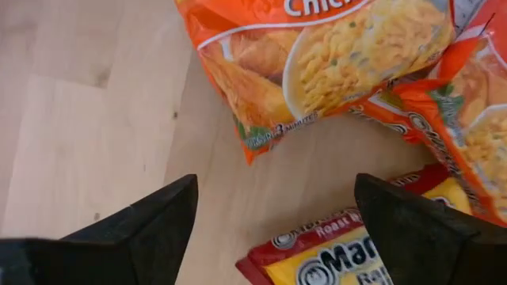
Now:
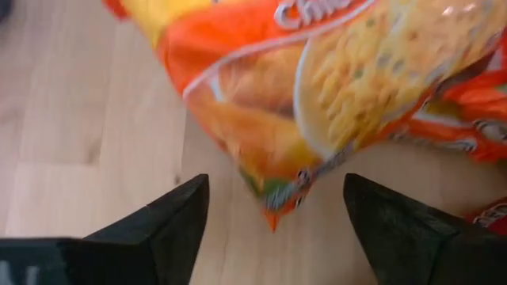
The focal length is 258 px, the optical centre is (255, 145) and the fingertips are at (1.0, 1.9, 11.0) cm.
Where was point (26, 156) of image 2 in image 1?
[38, 70]
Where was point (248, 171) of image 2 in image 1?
[239, 118]
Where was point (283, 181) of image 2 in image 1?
[264, 130]
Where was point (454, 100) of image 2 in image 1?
[398, 94]
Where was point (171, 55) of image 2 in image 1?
[193, 14]
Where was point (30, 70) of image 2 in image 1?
out of view
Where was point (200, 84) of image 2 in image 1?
[213, 43]
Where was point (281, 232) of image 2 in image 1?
[254, 167]
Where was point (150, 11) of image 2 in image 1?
out of view
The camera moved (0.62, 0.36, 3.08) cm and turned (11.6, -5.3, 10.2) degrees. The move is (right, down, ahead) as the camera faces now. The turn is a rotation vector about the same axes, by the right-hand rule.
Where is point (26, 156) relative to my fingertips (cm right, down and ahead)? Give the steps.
In image 1: (38, 70)
Lens distortion: small
With the camera's turn undone = (38, 70) rotated by (-11.6, 5.3, -10.2) degrees = (76, 161)
Parallax in x = 76 - 26 = 50 px
Pixels from centre = 76 - 255 = -179 px
Depth = (focal length · move right - pixels from centre · move ahead) / parallax = (258 · 0.62 - (-179) · 3.08) / 50 = (159.96 - (-551.32)) / 50 = 711.28 / 50 = 14.2 cm
Right of the camera ≈ -12.8 cm
Down from the camera ≈ 0.6 cm
From the fingertips = (right, down, depth) - fingertips = (-12.8, 0.6, 14.2) - (1.0, 1.9, 11.0) = (-13.8, -1.3, 3.2) cm
If I closed now, would that point be between the fingertips? no
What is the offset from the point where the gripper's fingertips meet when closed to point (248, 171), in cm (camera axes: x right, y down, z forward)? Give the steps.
In image 1: (239, 118)
Lens distortion: small, but the shift is too small to rely on once the turn is undone
Depth ≈ 9.1 cm
Right of the camera = (x - centre x) · depth / focal length = (248 - 255) · 9.1 / 258 = -0.2 cm
Down from the camera = (y - centre y) · depth / focal length = (171 - 145) · 9.1 / 258 = 0.9 cm
From the fingertips = (right, down, depth) - fingertips = (-0.2, 0.9, 9.1) - (1.0, 1.9, 11.0) = (-1.2, -1.0, -1.9) cm
If I closed now, would that point be between the fingertips? maybe
